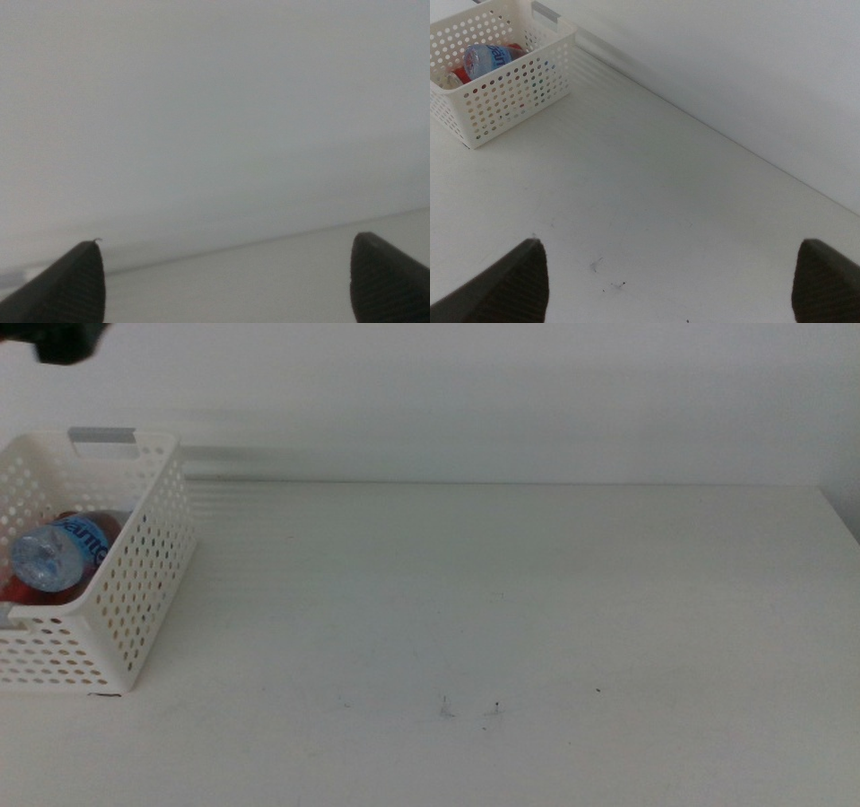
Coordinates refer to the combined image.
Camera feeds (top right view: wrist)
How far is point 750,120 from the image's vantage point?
0.732 m

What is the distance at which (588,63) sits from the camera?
0.902 meters

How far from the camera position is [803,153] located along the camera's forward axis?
2.279ft

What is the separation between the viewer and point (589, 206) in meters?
0.665

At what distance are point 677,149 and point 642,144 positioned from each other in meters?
0.067

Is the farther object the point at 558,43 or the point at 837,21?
the point at 558,43

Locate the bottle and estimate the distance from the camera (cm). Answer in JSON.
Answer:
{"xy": [487, 58], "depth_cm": 69.4}

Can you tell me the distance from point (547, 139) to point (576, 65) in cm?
22.9

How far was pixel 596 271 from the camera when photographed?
0.594 meters

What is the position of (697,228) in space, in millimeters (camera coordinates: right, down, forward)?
(86, 109, 661)

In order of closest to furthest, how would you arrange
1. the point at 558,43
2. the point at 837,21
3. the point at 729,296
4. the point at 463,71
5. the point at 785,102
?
the point at 837,21
the point at 729,296
the point at 785,102
the point at 558,43
the point at 463,71

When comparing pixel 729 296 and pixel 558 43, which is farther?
pixel 558 43

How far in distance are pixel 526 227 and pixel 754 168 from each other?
0.418 m

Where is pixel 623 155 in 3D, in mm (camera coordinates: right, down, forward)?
(-39, -11, 741)

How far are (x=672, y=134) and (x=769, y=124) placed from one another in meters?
0.184

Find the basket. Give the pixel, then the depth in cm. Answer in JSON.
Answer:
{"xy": [488, 76], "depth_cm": 62.4}

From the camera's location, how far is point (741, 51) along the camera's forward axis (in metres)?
0.659

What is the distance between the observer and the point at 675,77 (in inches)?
31.37

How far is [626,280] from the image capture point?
590 mm
